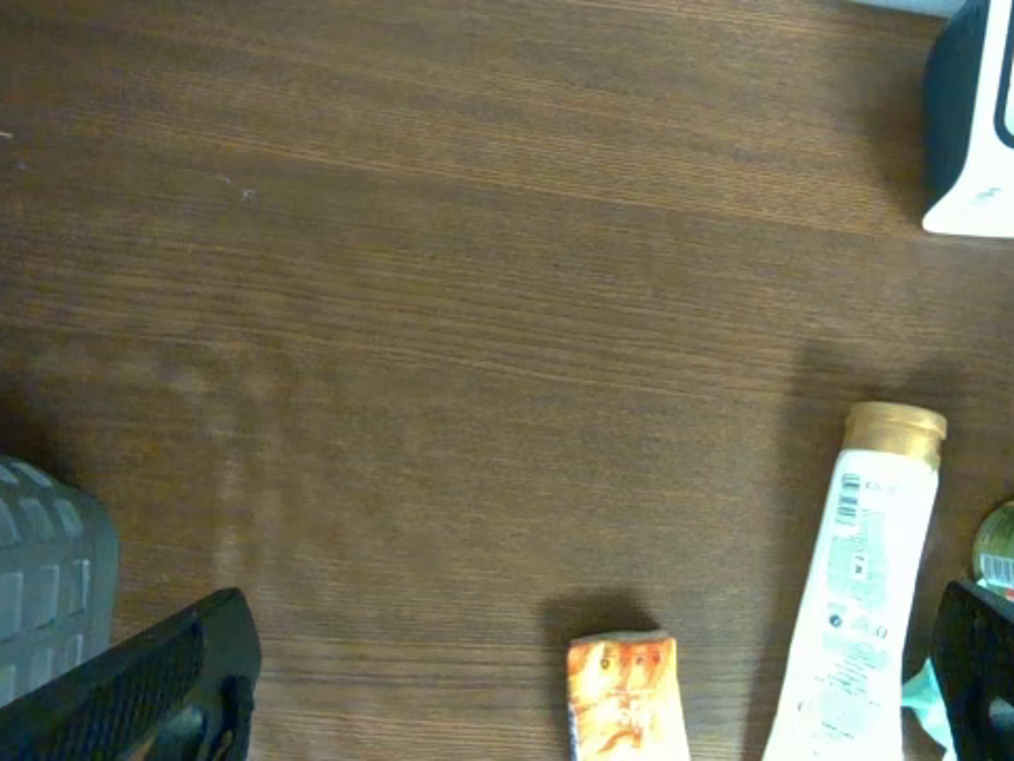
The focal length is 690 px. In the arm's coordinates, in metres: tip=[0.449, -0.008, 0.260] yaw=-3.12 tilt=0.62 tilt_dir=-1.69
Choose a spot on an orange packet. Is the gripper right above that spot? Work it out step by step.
Orange packet: pixel (628, 728)
Going straight down, the gripper lands at: (546, 528)
Gap right in the picture ~ 0.039 m
Gap up in the picture ~ -0.093 m
Picture right, in the arm's axes = (cos(yaw), sin(yaw)) = (cos(-3.12), sin(-3.12)) = (-1.000, -0.022)
Picture up, in the arm's axes = (-sin(yaw), cos(yaw)) = (0.022, -1.000)
Move = gap right * picture right + gap up * picture up = 0.039 * (-1.000, -0.022) + (-0.093) * (0.022, -1.000) = (-0.041, 0.092) m
Goal = tip + move = (0.449, -0.008) + (-0.041, 0.092) = (0.408, 0.084) m
Length of the move = sqrt((-0.041)**2 + 0.092**2) = 0.101 m
Lined up (within 0.02 m)? 0.101 >= 0.02, so no
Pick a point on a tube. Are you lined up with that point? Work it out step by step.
Tube: pixel (843, 666)
Going straight down, the gripper lands at: (546, 528)
Gap right in the picture ~ 0.147 m
Gap up in the picture ~ -0.066 m
Picture right, in the arm's axes = (cos(yaw), sin(yaw)) = (cos(-3.12), sin(-3.12)) = (-1.000, -0.022)
Picture up, in the arm's axes = (-sin(yaw), cos(yaw)) = (0.022, -1.000)
Move = gap right * picture right + gap up * picture up = 0.147 * (-1.000, -0.022) + (-0.066) * (0.022, -1.000) = (-0.148, 0.063) m
Goal = tip + move = (0.449, -0.008) + (-0.148, 0.063) = (0.301, 0.055) m
Length of the move = sqrt((-0.148)**2 + 0.063**2) = 0.161 m
Lined up (within 0.02 m)? 0.161 >= 0.02, so no
